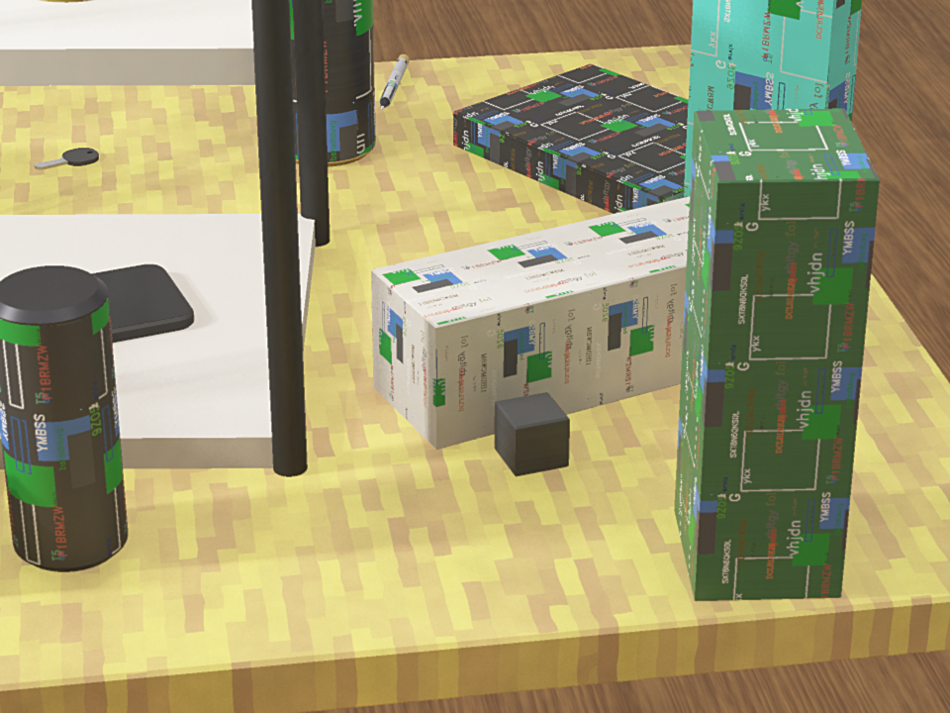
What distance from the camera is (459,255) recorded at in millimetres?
1184

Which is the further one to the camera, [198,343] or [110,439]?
[198,343]

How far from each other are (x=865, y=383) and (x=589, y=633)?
10.75 inches

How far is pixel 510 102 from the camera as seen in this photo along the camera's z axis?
58.73 inches

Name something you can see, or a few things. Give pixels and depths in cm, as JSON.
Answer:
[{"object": "cube", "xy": [531, 434], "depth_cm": 111.6}, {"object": "book", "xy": [585, 137], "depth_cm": 144.1}]

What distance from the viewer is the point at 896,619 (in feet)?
3.394

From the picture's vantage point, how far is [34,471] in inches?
40.26

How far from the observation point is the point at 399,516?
1094mm

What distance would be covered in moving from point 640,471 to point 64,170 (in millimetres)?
500

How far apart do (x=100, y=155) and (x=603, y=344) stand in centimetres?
44.7

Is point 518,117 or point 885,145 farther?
point 885,145

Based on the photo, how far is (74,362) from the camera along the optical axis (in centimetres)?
99.9

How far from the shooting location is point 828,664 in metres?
2.200

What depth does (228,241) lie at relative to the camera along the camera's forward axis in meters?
1.321

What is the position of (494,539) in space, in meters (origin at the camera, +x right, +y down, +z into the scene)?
(0.009, 0.085, 1.076)

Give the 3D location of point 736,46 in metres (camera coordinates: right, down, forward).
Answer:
(0.147, -0.175, 1.295)

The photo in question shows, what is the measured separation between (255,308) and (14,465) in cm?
24.6

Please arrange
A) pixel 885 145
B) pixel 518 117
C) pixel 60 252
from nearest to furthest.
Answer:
pixel 60 252 → pixel 518 117 → pixel 885 145
